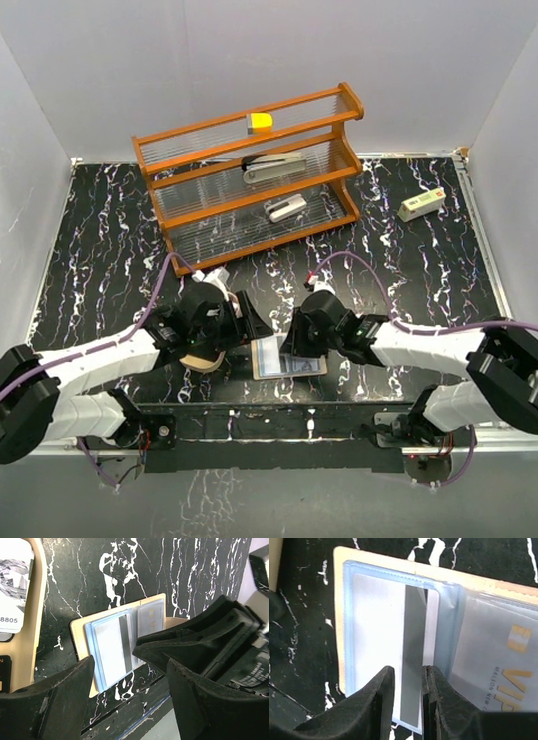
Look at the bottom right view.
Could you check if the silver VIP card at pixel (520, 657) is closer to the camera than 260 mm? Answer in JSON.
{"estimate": true}
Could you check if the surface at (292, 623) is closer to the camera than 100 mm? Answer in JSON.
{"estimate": false}
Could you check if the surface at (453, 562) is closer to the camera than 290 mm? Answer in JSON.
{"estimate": true}
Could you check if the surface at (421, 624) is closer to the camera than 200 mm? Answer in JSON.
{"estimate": true}
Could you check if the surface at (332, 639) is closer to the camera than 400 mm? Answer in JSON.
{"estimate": true}
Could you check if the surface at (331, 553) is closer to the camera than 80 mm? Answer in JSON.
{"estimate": false}
